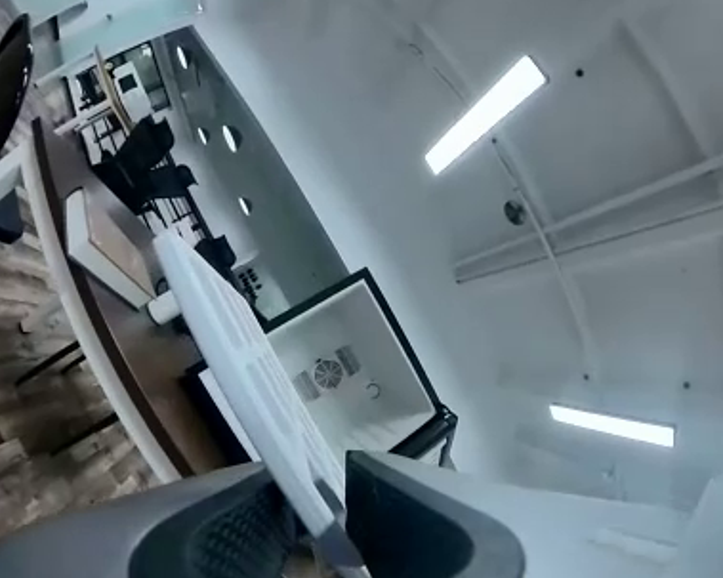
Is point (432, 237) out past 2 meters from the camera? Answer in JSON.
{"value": true}
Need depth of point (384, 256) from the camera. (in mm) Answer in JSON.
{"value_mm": 3283}
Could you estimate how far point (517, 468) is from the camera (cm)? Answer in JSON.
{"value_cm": 356.3}
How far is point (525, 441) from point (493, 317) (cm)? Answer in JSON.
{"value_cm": 194.2}
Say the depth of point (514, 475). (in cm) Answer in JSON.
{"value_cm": 357.8}
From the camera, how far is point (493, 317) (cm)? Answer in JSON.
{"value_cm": 320.4}
